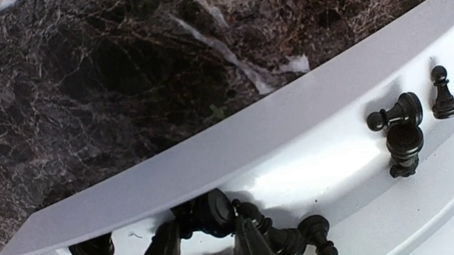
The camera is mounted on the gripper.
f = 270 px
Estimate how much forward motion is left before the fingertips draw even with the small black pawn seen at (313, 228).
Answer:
0.5 centimeters
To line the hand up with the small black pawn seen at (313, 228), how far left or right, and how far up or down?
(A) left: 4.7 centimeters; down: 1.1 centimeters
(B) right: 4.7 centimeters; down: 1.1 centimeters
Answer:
(B)
